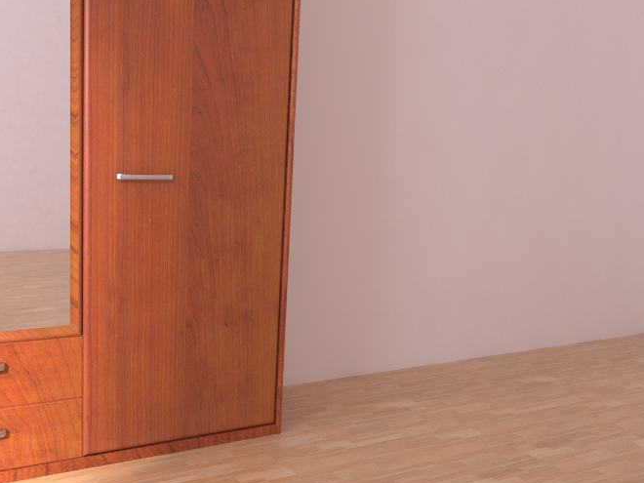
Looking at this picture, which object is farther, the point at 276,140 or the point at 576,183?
the point at 576,183

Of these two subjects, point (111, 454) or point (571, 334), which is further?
point (571, 334)

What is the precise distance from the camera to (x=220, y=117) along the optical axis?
2733mm

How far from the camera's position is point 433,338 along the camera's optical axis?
13.2 feet

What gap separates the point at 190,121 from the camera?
268cm

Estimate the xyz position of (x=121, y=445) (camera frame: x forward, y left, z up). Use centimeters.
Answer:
(270, 63, -64)

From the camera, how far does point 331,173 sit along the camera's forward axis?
3.56m

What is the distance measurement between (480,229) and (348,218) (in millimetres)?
768

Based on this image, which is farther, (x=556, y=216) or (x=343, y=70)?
(x=556, y=216)

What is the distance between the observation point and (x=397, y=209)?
3780 millimetres

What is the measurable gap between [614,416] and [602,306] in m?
1.33

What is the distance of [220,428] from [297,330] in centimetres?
77

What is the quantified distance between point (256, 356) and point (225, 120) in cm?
80

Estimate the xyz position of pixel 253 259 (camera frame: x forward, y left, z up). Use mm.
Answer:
(2875, 229, -59)

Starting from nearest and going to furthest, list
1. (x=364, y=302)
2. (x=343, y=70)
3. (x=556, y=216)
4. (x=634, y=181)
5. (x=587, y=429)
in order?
(x=587, y=429)
(x=343, y=70)
(x=364, y=302)
(x=556, y=216)
(x=634, y=181)

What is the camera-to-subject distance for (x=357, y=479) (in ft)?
8.79

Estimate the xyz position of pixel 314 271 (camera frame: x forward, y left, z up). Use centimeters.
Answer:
(358, 3, -13)

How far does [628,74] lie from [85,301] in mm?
3156

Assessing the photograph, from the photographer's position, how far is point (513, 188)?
4.16 metres

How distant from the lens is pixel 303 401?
11.2 feet

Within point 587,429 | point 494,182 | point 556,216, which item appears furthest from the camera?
point 556,216

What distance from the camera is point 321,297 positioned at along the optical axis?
3621 mm

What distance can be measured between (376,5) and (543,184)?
4.28 feet
